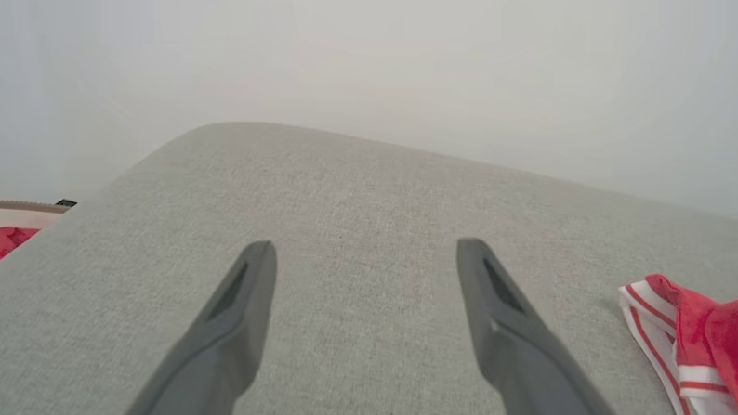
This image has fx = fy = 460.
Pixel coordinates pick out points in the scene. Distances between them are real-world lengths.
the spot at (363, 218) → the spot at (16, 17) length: 70 centimetres
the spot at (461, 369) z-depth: 25 centimetres
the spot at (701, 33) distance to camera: 57 centimetres
